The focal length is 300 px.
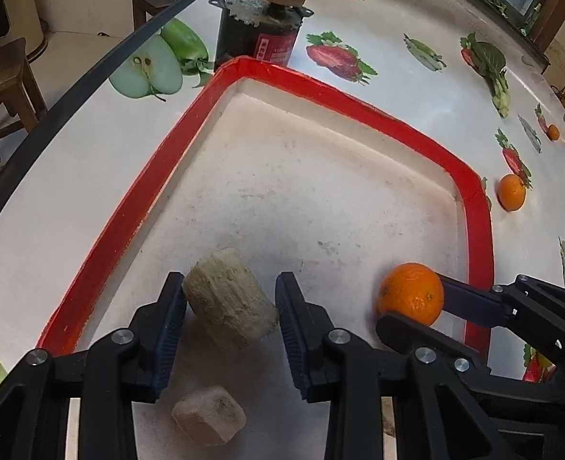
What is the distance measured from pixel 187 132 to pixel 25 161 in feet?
0.315

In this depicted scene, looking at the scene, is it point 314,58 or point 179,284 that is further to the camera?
point 314,58

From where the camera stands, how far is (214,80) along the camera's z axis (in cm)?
15.0

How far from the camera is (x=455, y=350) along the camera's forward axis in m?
0.097

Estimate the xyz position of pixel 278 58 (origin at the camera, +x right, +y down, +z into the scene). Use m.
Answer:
(0.001, -0.119, 0.183)

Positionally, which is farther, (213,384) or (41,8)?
(41,8)

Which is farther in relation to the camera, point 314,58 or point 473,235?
point 314,58

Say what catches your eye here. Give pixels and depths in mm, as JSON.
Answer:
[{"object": "red-rimmed tray", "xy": [168, 159], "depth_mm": 131}]

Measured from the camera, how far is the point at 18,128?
2.487 feet

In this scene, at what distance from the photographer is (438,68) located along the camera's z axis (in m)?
0.333

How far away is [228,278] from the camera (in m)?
0.105

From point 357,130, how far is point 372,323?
0.126 metres

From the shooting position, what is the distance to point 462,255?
0.186 m

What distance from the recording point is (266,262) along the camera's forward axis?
0.479ft

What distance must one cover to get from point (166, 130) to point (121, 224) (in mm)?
77

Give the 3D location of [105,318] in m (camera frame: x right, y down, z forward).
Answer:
(-0.077, 0.042, 0.111)

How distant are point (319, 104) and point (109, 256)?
15.8 cm

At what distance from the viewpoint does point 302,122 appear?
0.640 ft
